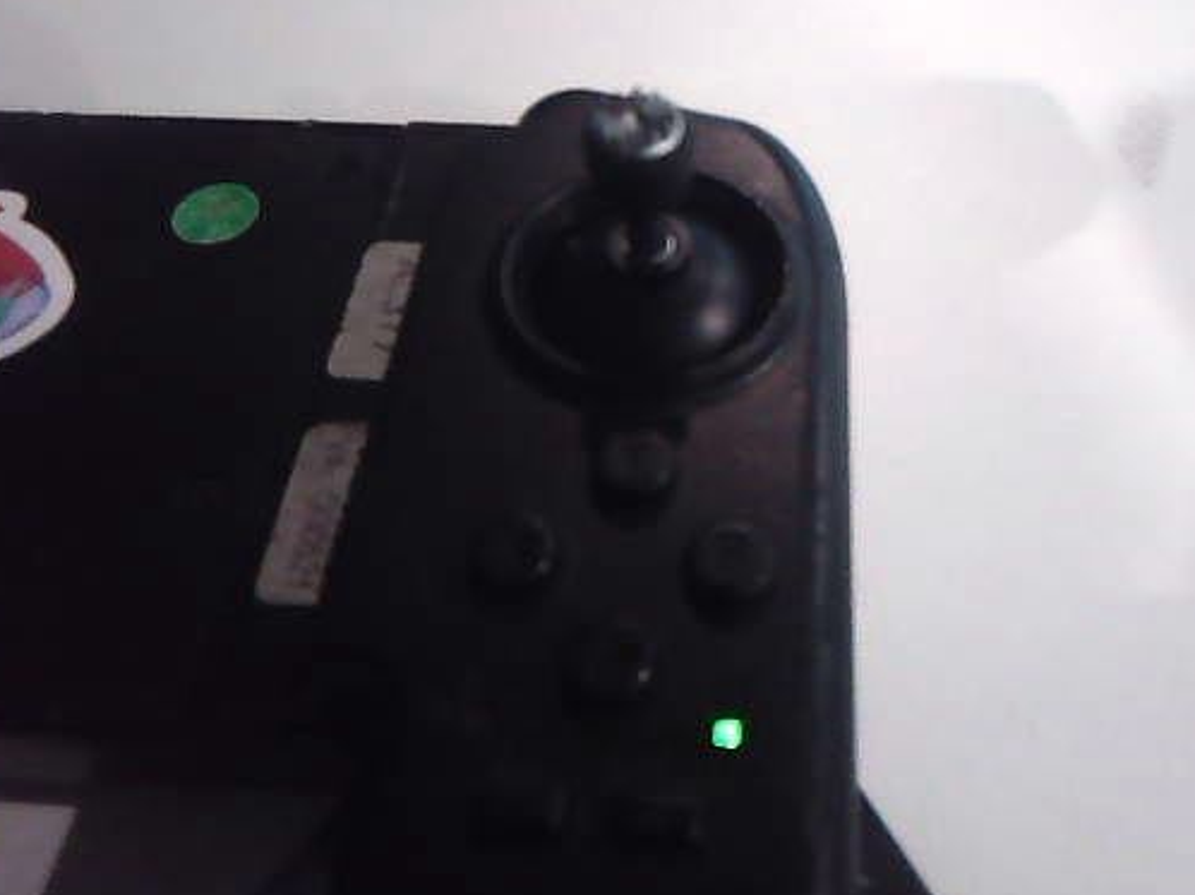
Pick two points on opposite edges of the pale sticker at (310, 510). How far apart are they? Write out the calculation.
True size ≈ 1.8 cm
Edge pixels: (284, 603), (336, 423)
Apparent size = √((336 - 284)² + (603 - 423)²) = 187 px
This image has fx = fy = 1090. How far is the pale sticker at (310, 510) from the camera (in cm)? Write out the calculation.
Distance from the camera = focal length · true size / apparent size = 1090 · 1.8 / 187 = 10.5 cm
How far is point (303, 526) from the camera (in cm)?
10.4
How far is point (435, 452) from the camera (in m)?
0.10
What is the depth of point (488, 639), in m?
0.09
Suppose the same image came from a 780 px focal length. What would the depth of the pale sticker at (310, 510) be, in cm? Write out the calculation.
Distance from the camera = focal length · true size / apparent size = 780 · 1.8 / 187 = 7.5 cm
